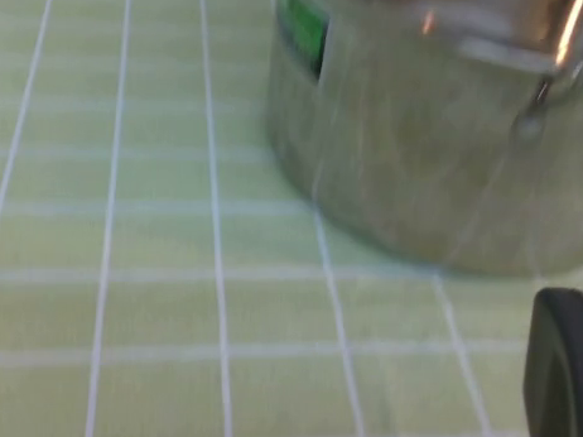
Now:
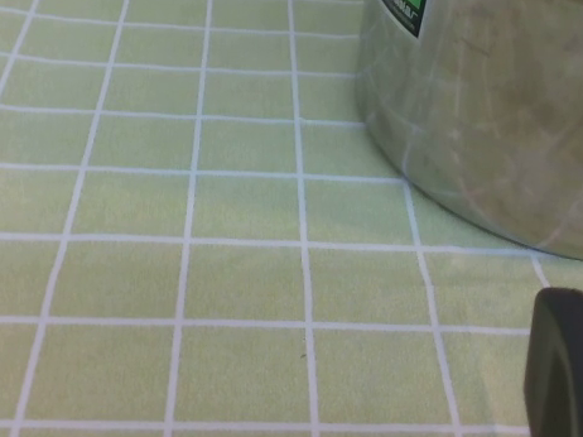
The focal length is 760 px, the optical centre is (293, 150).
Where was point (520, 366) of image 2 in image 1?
[421, 380]
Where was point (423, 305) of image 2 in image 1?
[332, 326]
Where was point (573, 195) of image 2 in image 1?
[464, 219]
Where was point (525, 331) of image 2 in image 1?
[427, 346]
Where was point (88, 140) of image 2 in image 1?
[4, 178]
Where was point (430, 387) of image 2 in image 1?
[339, 404]
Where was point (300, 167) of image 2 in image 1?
[215, 198]
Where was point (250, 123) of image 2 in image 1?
[166, 156]
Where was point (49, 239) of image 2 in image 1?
out of view
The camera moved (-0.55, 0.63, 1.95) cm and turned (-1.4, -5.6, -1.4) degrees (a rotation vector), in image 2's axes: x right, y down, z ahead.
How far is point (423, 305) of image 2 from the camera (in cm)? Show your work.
Match in image 1: (332, 326)
Lens distortion: small
Without the rotation = (332, 326) rotated by (1.4, 5.6, 1.4) degrees = (403, 310)
Disparity in x = 403 − 423 = -20 px
Pixels from centre = 403 − 293 = 110 px
Depth = (focal length × move right − pixels from centre × move ahead) ÷ disparity = (760 × (-0.55) − 110 × 1.95) ÷ (-20) = (-418 − 214.5) ÷ (-20) = -632.5 ÷ (-20) = 31.6 cm
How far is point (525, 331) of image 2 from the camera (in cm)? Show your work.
Match in image 1: (427, 346)
Lens distortion: small
Without the rotation = (427, 346) rotated by (1.4, 5.6, 1.4) degrees = (499, 335)
Disparity in x = 499 − 525 = -26 px
Pixels from centre = 499 − 293 = 206 px
Depth = (focal length × move right − pixels from centre × move ahead) ÷ disparity = (760 × (-0.55) − 206 × 1.95) ÷ (-26) = (-418 − 401.7) ÷ (-26) = -819.7 ÷ (-26) = 31.5 cm
